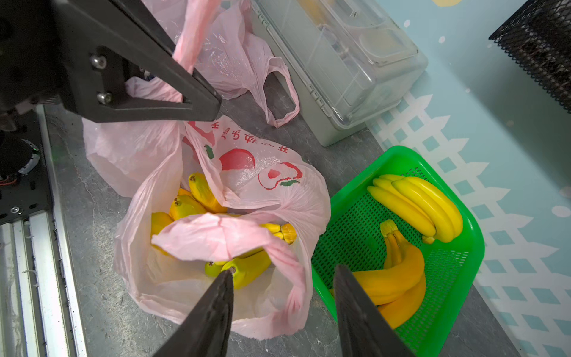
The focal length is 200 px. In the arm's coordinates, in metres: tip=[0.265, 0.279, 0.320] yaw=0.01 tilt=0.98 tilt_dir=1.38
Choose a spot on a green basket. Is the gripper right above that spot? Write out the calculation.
Green basket: pixel (351, 243)
Spot straight below the gripper: (233, 286)
Gap right in the picture ≈ 0.251 m
Gap up in the picture ≈ 0.080 m
Picture right, in the arm's axes = (cos(yaw), sin(yaw)) = (cos(0.01), sin(0.01)) = (1.000, 0.010)
Picture up, in the arm's axes = (-sin(yaw), cos(yaw)) = (-0.010, 1.000)
Move = gap right × picture right + gap up × picture up = 0.251 × (1.000, 0.010) + 0.080 × (-0.010, 1.000) = (0.250, 0.083) m
New position = tip + move = (0.265, 0.279) + (0.250, 0.083) = (0.515, 0.362) m
Length of the move = √(0.250² + 0.083²) = 0.263 m
Lined up (within 0.02 m)? 0.263 ≥ 0.02, so no
